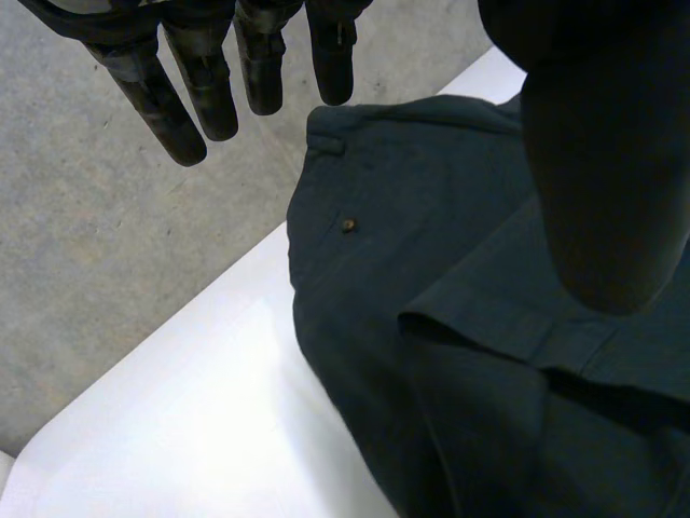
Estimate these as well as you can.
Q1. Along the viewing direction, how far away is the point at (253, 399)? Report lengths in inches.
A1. Maybe 17.0 inches.

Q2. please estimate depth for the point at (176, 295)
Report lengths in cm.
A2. About 64.3 centimeters from the camera.

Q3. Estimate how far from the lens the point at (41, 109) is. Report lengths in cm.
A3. 51.8 centimeters or so.

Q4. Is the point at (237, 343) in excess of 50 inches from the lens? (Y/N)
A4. N

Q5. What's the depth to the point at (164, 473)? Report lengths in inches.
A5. Around 15.6 inches.

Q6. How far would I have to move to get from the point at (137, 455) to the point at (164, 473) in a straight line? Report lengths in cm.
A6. They're about 5.2 centimeters apart.

